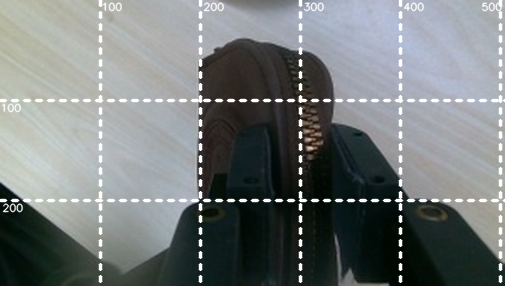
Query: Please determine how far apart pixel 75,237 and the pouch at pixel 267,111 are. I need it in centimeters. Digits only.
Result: 23.1
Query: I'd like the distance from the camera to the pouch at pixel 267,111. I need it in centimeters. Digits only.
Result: 10.1
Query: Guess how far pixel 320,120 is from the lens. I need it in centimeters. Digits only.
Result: 9.7
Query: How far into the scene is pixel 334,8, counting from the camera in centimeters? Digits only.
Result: 21.3
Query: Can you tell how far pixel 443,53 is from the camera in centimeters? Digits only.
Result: 20.5
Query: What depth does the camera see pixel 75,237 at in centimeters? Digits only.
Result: 27.3
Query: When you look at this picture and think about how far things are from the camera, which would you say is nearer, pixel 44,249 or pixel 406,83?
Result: pixel 406,83
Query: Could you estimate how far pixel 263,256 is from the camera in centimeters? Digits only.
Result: 7.7
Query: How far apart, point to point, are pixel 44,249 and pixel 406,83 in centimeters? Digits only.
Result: 30.2
